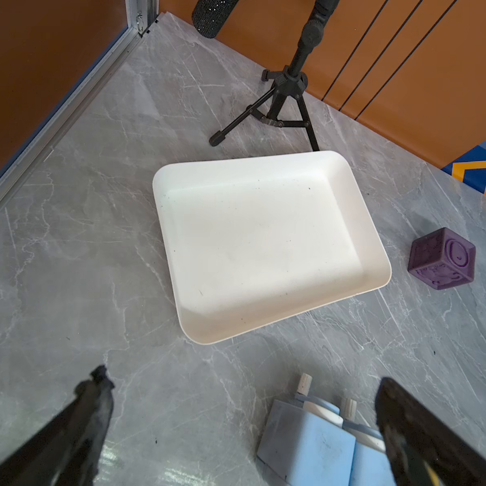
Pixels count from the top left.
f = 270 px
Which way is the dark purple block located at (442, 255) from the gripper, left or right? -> right
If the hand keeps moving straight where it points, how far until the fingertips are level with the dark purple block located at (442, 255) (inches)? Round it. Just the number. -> 10
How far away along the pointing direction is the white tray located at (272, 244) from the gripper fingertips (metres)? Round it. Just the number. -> 0.25
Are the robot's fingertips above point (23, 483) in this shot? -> yes
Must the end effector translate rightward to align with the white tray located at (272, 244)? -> yes
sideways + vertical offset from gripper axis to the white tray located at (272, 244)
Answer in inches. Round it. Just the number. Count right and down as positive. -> (1, 3)
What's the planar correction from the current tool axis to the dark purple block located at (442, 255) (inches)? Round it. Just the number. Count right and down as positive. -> (10, 4)
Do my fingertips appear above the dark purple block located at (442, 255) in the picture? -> no
